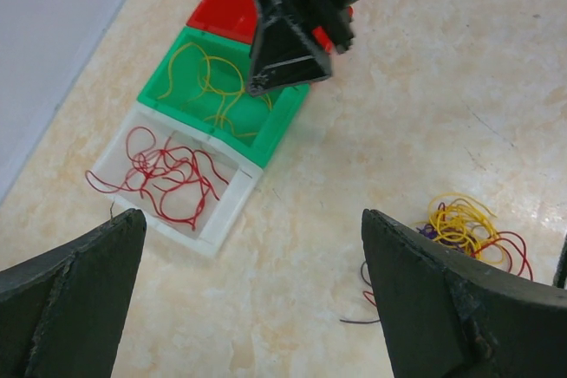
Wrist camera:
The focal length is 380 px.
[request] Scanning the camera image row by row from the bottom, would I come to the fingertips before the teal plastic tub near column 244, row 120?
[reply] Yes.
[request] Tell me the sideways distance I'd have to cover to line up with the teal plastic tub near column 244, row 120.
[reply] 10 millimetres to the left to line up with the teal plastic tub.
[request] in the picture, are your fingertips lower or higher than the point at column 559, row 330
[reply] The fingertips are higher in the picture.
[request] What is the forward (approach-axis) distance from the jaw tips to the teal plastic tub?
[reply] Something like 297 millimetres.
